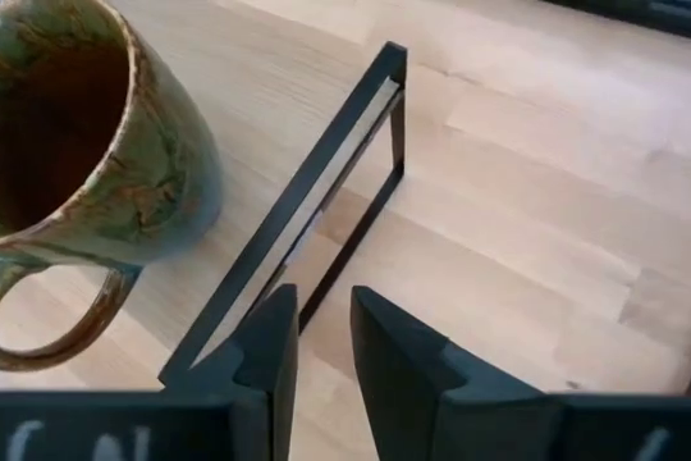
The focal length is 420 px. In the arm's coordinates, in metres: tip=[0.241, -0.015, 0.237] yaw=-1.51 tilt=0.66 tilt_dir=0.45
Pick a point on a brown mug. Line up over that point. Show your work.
Brown mug: pixel (50, 141)
Where the gripper would land: (391, 323)
Offset right in the image ≈ -0.145 m
Offset up in the image ≈ 0.082 m
Image right, in the arm's axes = (cos(yaw), sin(yaw)) = (cos(-1.51), sin(-1.51)) = (0.061, -0.998)
Image up, in the arm's axes = (-sin(yaw), cos(yaw)) = (0.998, 0.061)
Move = offset right · image right + offset up · image up = -0.145 · (0.061, -0.998) + 0.082 · (0.998, 0.061) = (0.073, 0.150) m
Goal = tip + move = (0.241, -0.015) + (0.073, 0.150) = (0.314, 0.135) m
Length of the move = √(0.073² + 0.150²) = 0.167 m
Lined up before the move (within 0.02 m)? 0.167 ≥ 0.02, so no
